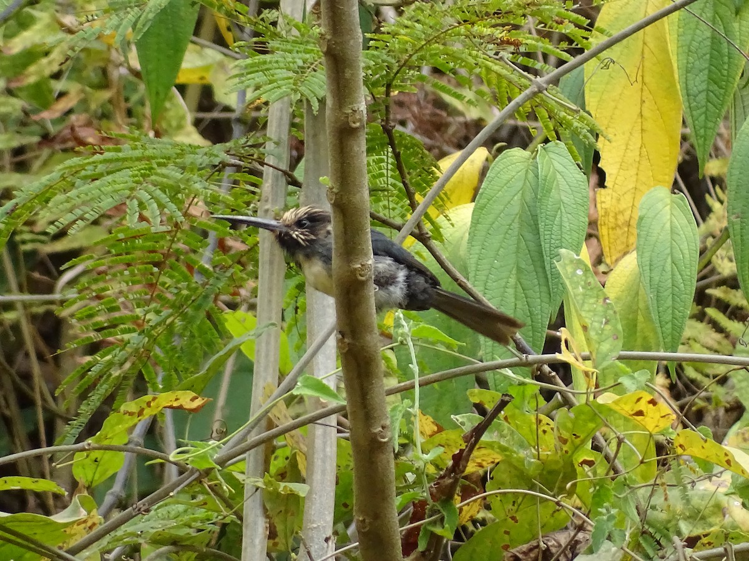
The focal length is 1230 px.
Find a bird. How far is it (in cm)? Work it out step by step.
Position in the image: (386, 268)
Edges: (213, 214), (516, 331)
Size in the image = √((516 − 213)² + (331 − 214)²) = 325 px
Physical size ≈ 19.8 cm
Distance from the camera = focal length × physical size ÷ size in the image = 1230 × 19.8 ÷ 325 = 74.9 cm
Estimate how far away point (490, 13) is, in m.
0.610
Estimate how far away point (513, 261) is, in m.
0.632
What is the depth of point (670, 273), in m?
0.618
